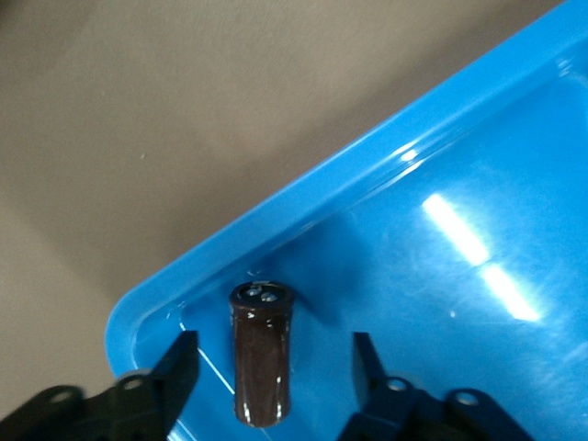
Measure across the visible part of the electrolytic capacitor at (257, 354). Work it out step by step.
Real size ≈ 2.4 cm
Edges: (234, 354), (289, 354)
Apparent size = 289 - 234 = 55 px
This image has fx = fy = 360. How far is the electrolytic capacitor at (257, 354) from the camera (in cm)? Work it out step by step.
Depth = focal length · real size / apparent size = 360 · 2.4 / 55 = 15.7 cm
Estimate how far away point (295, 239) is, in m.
0.17
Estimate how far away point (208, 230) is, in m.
0.17
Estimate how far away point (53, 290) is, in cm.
19.0
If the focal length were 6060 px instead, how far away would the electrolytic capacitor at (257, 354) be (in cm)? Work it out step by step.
Depth = focal length · real size / apparent size = 6060 · 2.4 / 55 = 264.4 cm
